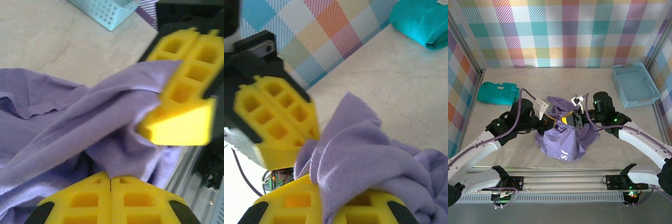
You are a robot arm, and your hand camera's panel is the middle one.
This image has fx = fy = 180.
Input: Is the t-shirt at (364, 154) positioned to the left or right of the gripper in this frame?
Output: right
